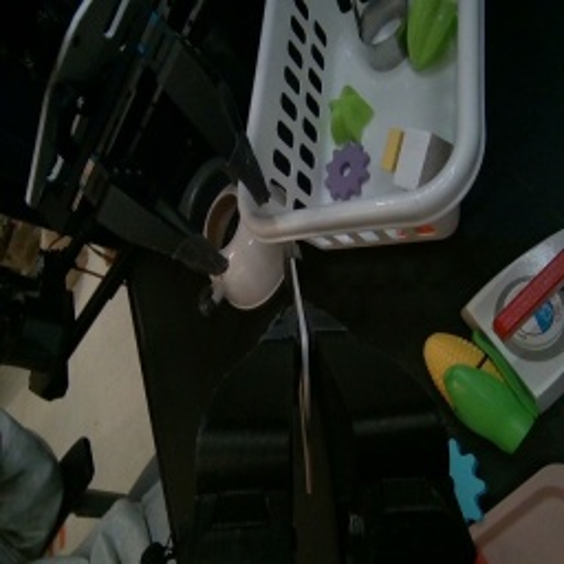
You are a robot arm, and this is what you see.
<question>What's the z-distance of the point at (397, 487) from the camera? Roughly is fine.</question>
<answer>0.07 meters.</answer>
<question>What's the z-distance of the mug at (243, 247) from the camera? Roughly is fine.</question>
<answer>0.41 meters.</answer>
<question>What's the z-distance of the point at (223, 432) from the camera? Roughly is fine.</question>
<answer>0.07 meters.</answer>
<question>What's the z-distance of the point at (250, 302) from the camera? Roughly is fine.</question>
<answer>0.43 meters.</answer>
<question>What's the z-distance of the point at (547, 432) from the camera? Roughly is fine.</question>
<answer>0.25 meters.</answer>
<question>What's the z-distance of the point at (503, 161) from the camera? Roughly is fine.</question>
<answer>0.32 meters.</answer>
